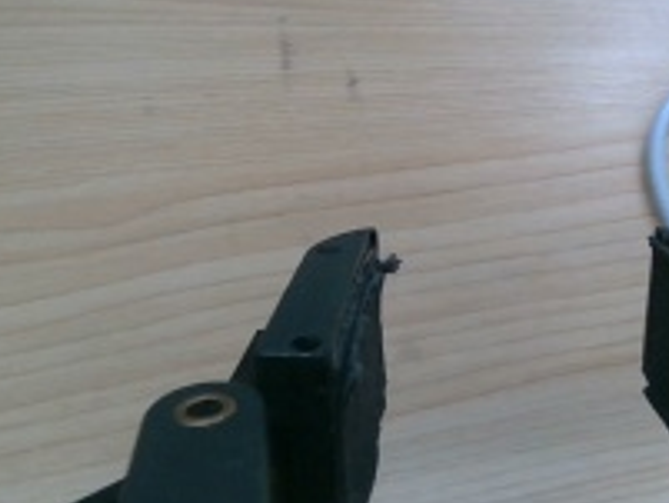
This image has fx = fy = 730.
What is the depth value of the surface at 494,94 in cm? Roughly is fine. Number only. 23
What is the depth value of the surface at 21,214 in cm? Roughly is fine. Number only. 21
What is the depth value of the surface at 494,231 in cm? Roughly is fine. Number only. 20
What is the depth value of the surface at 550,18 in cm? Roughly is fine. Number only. 26
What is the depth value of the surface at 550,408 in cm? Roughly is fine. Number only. 17
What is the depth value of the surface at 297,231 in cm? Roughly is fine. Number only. 20
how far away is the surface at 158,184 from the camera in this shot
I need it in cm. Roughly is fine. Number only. 21
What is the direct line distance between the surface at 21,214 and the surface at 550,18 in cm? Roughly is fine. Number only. 19
